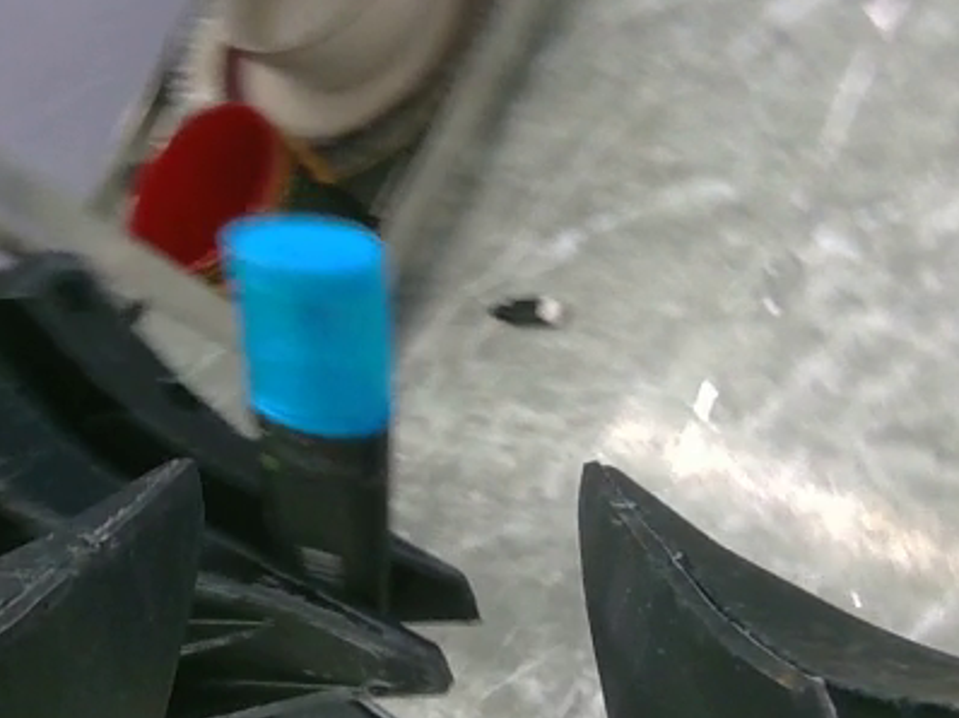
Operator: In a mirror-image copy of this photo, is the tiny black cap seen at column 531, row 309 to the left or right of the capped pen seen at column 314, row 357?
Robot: left
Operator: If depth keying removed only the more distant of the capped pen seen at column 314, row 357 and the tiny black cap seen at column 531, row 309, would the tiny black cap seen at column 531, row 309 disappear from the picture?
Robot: yes
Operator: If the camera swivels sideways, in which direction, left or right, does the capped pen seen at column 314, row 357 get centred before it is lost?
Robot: left
